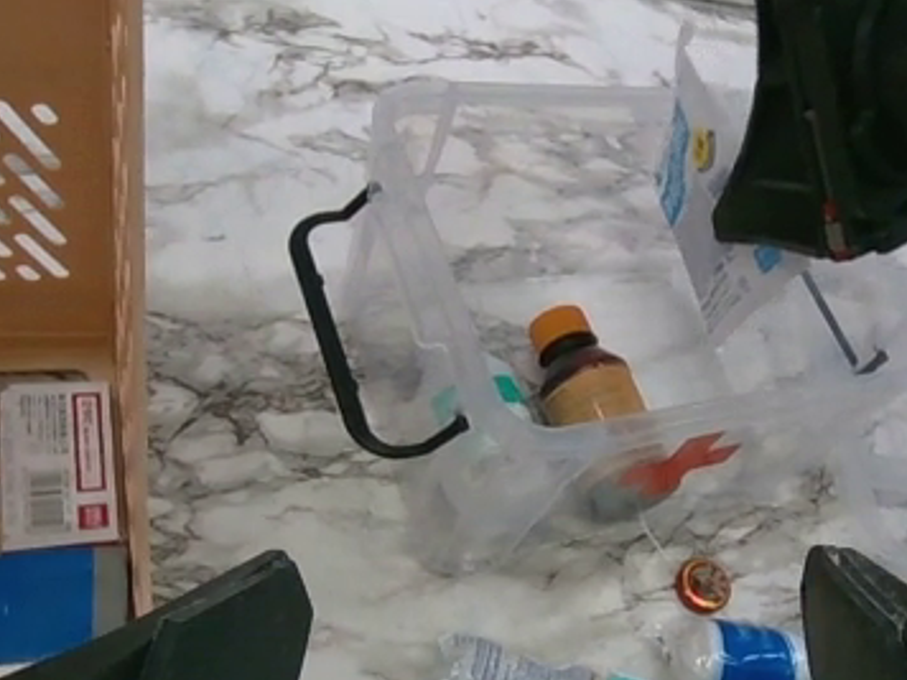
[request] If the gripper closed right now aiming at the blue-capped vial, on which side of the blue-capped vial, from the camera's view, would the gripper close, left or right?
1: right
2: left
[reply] 2
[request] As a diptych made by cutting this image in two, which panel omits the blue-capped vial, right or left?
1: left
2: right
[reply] 1
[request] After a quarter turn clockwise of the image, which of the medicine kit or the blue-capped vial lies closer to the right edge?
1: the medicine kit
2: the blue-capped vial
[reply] 1
